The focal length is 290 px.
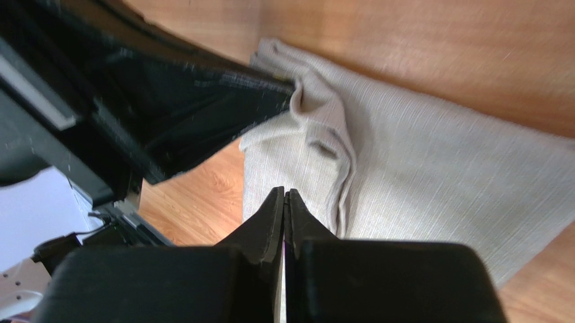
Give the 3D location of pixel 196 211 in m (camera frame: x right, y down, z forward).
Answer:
(-0.100, 0.058, 0.329)

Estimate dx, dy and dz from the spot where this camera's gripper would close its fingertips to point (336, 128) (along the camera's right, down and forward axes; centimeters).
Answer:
(2.8, -3.4, 0.2)

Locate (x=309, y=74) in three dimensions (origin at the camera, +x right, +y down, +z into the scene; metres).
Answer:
(0.014, -0.046, 0.155)

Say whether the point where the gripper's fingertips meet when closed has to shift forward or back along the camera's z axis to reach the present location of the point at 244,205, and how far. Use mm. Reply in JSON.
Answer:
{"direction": "forward", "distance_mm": 87}

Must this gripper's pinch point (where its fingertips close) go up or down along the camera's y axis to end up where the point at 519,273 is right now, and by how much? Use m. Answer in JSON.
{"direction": "down", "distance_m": 0.036}

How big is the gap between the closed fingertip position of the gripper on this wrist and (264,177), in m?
0.054

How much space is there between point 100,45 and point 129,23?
0.021m

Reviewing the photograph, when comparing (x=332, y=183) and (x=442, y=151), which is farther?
(x=332, y=183)

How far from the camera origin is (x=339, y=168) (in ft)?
0.524

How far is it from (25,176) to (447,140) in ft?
0.618

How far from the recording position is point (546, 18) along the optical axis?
0.319 feet

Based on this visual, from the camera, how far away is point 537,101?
10.7cm

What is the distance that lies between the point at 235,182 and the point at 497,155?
19.1cm

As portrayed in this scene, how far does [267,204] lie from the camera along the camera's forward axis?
0.116 metres

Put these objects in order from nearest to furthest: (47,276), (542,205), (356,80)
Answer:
(542,205)
(356,80)
(47,276)

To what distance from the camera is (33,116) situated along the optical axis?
9.7 centimetres

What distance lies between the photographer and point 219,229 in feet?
1.019

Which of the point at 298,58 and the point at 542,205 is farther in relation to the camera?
the point at 298,58

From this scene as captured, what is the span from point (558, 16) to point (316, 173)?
0.119 m

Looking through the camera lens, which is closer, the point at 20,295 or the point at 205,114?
the point at 205,114

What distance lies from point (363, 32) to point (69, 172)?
0.141 meters

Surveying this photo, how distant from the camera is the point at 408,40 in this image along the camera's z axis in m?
0.126

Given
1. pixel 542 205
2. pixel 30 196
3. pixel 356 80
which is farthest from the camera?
pixel 30 196

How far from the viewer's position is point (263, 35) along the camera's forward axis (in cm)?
17.4

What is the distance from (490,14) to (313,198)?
0.121 m

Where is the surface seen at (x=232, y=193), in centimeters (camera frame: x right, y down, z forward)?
(-4.7, 3.0, 26.5)

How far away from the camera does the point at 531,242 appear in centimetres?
11.9
